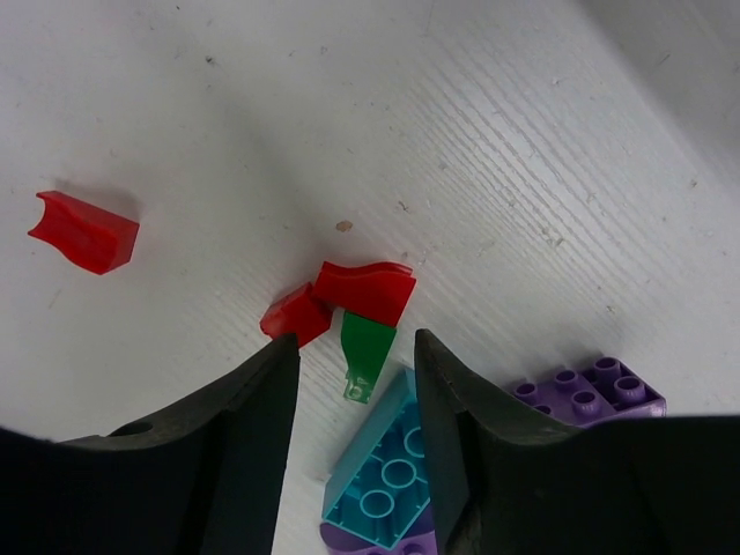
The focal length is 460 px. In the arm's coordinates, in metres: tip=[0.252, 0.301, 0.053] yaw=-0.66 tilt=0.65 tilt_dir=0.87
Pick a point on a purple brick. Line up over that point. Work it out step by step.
Purple brick: at (605, 392)
Where the gripper would land: (356, 327)
Offset right in the picture ≈ 0.091 m
Offset up in the picture ≈ -0.026 m
Picture right, in the arm's axes = (cos(yaw), sin(yaw)) = (cos(-0.66), sin(-0.66)) = (0.790, -0.613)
Picture up, in the arm's axes = (-sin(yaw), cos(yaw)) = (0.613, 0.790)
Move = offset right × picture right + offset up × picture up = 0.091 × (0.790, -0.613) + (-0.026) × (0.613, 0.790) = (0.056, -0.076) m
Goal = tip + move = (0.252, 0.301) + (0.056, -0.076) = (0.308, 0.225) m
Distance to move = √(0.056² + (-0.076)²) = 0.094 m
Lined up to begin with (within 0.02 m)? 0.094 ≥ 0.02, so no
